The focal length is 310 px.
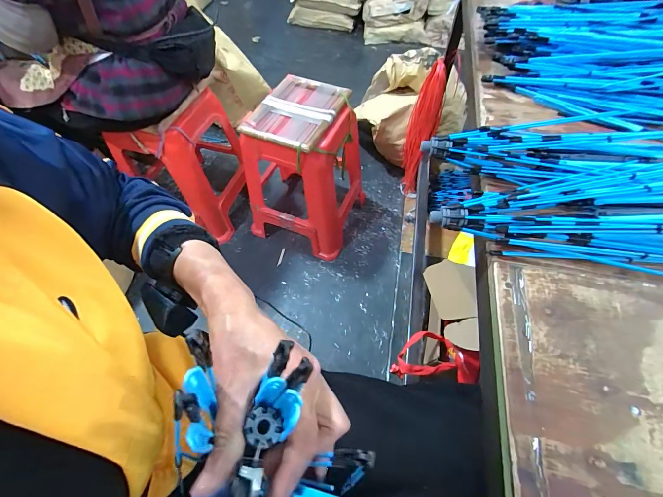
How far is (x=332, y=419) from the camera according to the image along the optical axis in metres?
0.213

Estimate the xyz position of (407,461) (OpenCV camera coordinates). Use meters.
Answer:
(0.080, 0.224, 0.328)

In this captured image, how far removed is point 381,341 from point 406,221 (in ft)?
1.761

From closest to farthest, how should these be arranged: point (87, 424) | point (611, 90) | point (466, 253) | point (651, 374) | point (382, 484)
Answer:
point (87, 424)
point (651, 374)
point (382, 484)
point (611, 90)
point (466, 253)

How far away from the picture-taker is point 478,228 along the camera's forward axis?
1.099ft

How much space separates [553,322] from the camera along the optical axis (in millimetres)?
301

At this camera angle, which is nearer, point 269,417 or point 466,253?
point 269,417

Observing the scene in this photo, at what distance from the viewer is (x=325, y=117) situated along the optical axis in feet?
2.984

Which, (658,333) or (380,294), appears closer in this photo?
(658,333)

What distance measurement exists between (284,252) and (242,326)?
1.061 m

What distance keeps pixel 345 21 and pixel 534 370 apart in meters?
2.580

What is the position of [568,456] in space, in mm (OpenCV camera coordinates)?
(184, 161, 242)

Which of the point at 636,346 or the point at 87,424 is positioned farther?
the point at 636,346

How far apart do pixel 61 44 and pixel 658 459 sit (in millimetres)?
1203

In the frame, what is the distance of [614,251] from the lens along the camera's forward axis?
1.039 feet

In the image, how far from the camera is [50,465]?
15.8 cm

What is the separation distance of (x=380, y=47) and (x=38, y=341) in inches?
97.60

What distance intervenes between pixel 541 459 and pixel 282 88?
3.588ft

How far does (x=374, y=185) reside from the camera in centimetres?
145.0

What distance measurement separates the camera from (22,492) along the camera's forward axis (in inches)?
5.82

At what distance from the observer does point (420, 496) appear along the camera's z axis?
32.0cm

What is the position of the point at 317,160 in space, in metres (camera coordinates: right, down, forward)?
(-0.041, -0.254, 0.905)

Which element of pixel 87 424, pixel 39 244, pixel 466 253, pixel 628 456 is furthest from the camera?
pixel 466 253
